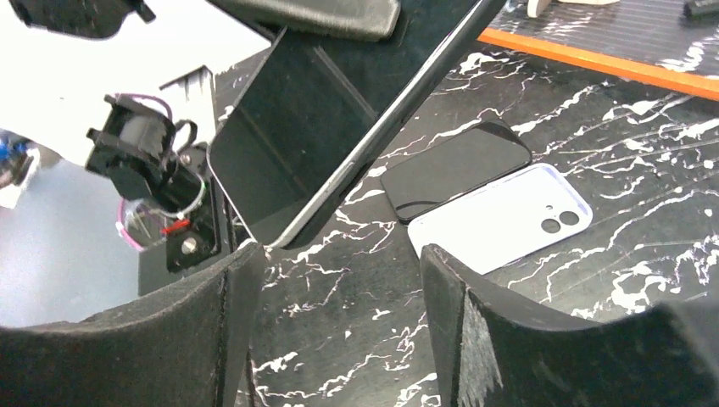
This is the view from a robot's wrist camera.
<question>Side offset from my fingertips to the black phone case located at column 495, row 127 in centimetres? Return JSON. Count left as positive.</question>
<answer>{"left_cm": -15.6}</answer>
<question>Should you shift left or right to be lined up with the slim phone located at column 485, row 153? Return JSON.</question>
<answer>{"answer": "right"}</answer>
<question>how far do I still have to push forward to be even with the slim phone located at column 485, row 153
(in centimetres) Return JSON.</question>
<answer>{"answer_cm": 20.2}</answer>
